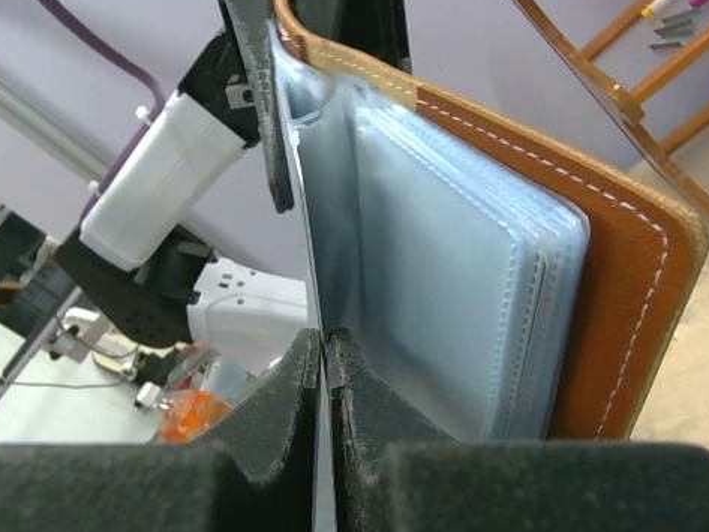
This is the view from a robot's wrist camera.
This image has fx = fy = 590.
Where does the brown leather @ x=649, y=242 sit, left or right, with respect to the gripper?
Going by the photo, right.

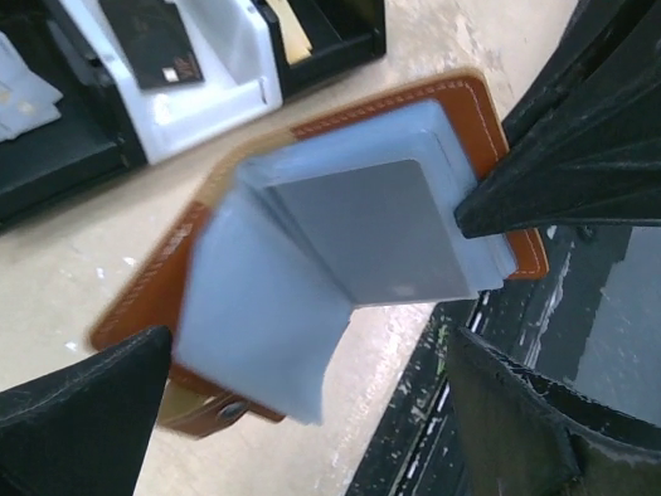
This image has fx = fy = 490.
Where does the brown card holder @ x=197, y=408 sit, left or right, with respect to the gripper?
Going by the photo, left.

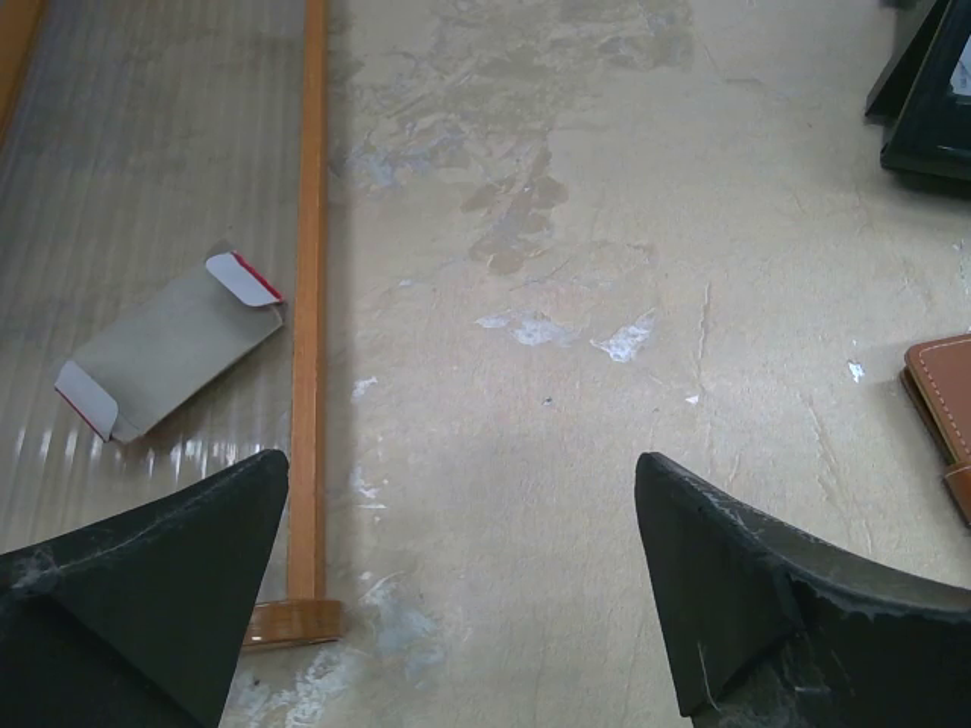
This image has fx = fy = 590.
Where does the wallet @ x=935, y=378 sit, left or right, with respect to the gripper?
Going by the photo, right.

